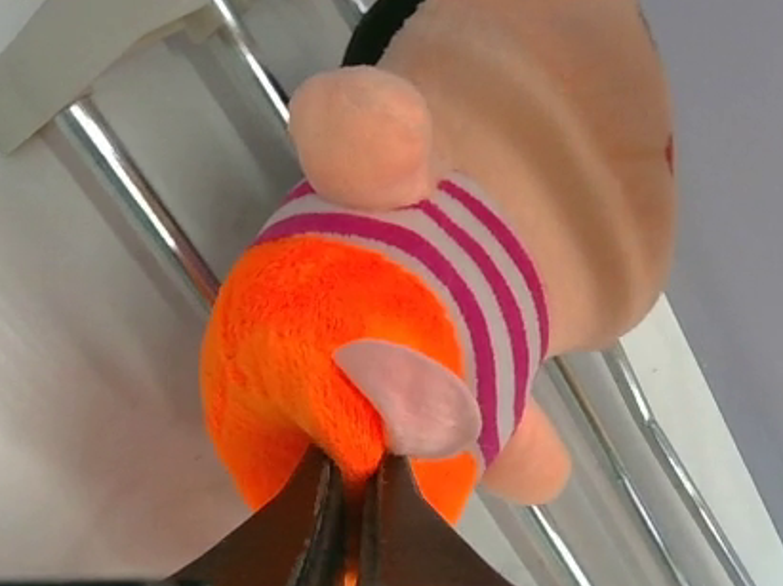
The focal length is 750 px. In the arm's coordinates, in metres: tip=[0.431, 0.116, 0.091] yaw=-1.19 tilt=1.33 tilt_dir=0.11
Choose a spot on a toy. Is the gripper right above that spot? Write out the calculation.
Toy: at (475, 233)
Where the gripper would land: (367, 446)
Gap right in the image ≈ 0.006 m
Gap up in the image ≈ 0.042 m
Image right, in the arm's axes = (cos(yaw), sin(yaw)) = (cos(-1.19), sin(-1.19)) = (0.372, -0.928)
Image up, in the arm's axes = (-sin(yaw), cos(yaw)) = (0.928, 0.372)
Move = gap right · image right + gap up · image up = 0.006 · (0.372, -0.928) + 0.042 · (0.928, 0.372) = (0.041, 0.010) m
Goal = tip + move = (0.431, 0.116) + (0.041, 0.010) = (0.472, 0.126) m
Length of the move = √(0.041² + 0.010²) = 0.042 m
Lined up (within 0.02 m)? 0.042 ≥ 0.02, so no
